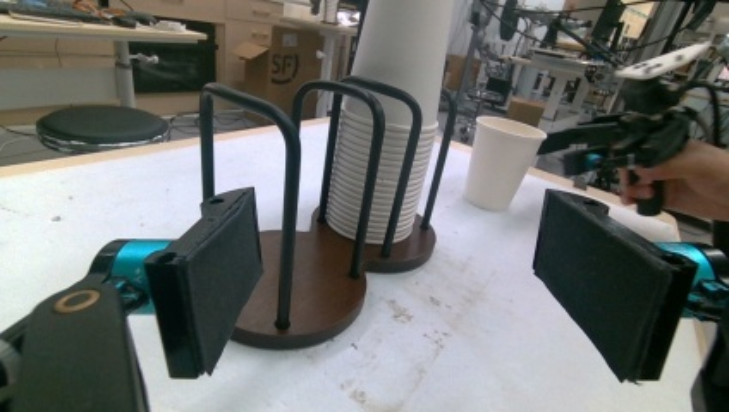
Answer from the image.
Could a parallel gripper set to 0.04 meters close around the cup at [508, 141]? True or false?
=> false
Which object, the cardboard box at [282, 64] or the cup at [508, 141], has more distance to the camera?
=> the cardboard box
